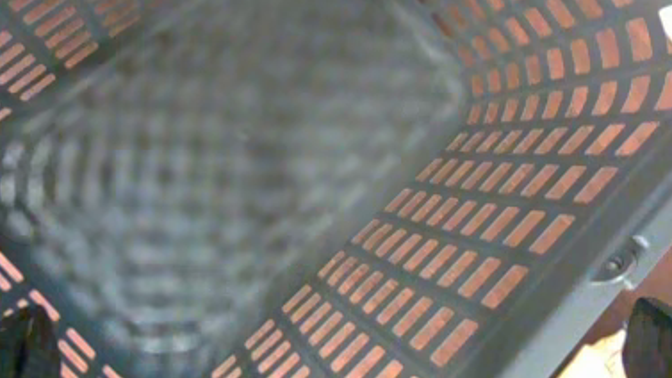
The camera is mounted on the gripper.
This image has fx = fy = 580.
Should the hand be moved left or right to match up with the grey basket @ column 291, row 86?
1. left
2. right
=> 1.
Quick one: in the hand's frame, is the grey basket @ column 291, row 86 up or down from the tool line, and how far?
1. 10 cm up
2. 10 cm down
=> 2.
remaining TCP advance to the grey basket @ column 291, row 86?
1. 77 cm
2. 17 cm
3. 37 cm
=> 3.
